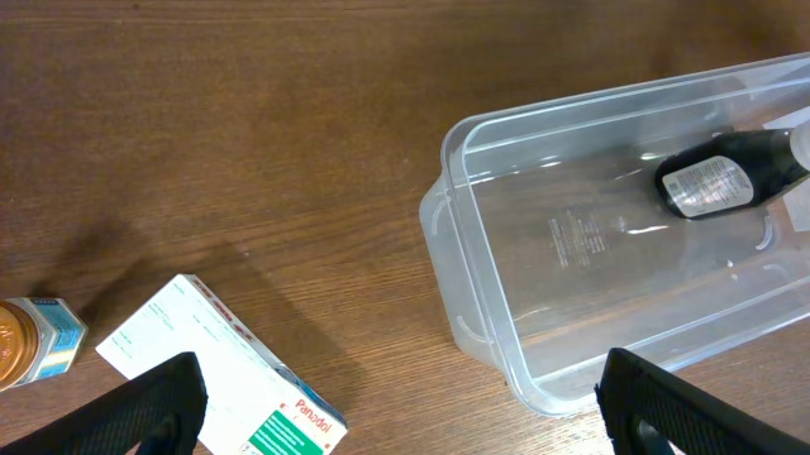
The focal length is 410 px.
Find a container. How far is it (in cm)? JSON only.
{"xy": [43, 333], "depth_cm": 18.3}
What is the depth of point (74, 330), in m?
0.204
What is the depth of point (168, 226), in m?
0.238
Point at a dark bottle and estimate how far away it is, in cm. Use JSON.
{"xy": [724, 176], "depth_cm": 25.5}
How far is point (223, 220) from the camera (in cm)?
24.6
